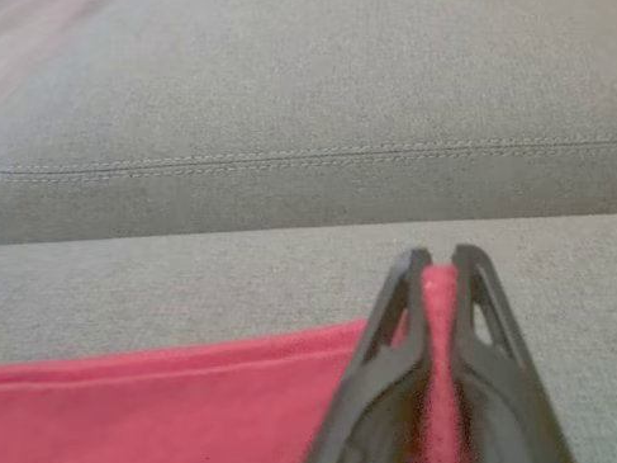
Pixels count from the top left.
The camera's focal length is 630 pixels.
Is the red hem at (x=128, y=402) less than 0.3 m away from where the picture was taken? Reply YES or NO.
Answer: YES.
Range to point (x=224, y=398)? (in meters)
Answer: 0.180 m.
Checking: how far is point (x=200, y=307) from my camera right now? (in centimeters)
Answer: 23.8 cm.
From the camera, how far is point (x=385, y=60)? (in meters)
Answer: 0.429 m.
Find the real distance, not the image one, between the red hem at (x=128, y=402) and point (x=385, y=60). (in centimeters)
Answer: 30.9 cm.
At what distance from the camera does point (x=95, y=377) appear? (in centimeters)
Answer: 20.1 cm.
